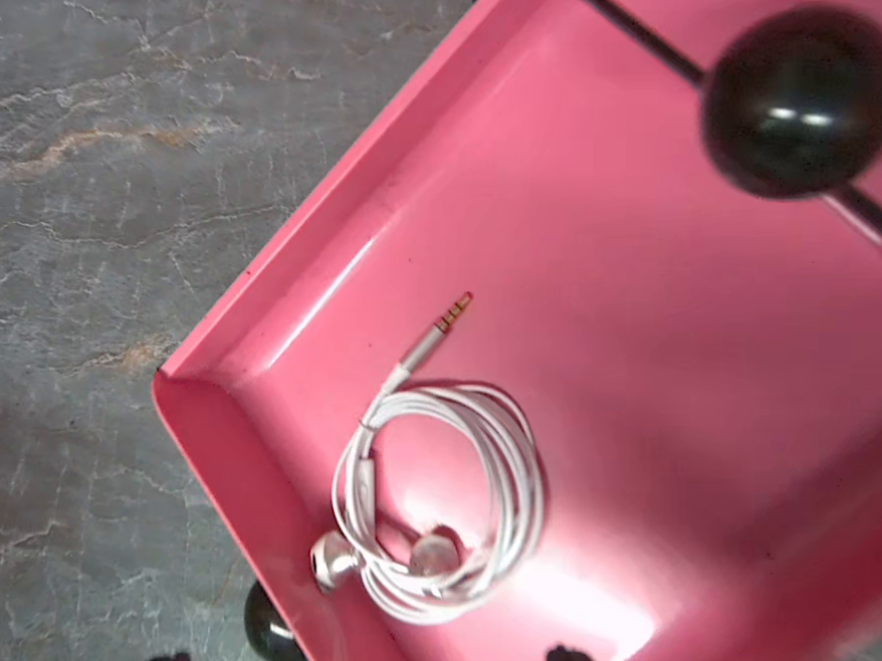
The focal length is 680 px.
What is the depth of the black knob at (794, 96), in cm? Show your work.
Actual span ≈ 2.9 cm
Edges: (738, 40), (866, 168)
Span in the image = √((866 - 738)² + (168 - 40)²) = 181 px
Depth = focal length · actual span / span in the image = 680 · 2.9 / 181 = 10.9 cm
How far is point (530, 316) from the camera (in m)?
0.212
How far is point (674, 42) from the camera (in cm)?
15.1
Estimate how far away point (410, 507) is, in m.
0.224
